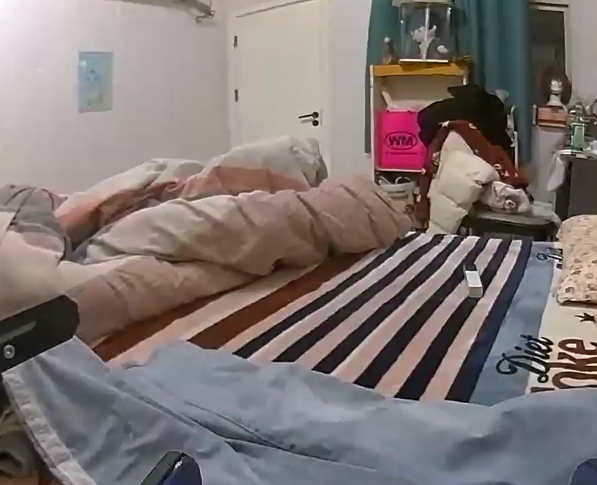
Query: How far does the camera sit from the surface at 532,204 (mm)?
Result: around 1863 mm
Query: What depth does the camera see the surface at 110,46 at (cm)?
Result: around 266.9 cm
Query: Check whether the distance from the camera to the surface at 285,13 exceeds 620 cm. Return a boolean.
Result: false
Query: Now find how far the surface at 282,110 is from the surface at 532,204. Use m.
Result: around 2.263 m
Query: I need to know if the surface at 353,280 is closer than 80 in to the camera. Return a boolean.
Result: true
